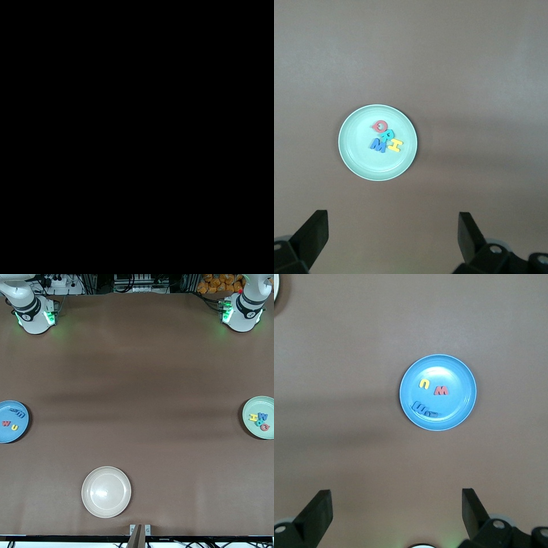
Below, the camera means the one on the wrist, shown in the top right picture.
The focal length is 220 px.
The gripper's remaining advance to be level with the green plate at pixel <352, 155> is 42 centimetres.
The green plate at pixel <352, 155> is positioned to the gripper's left.
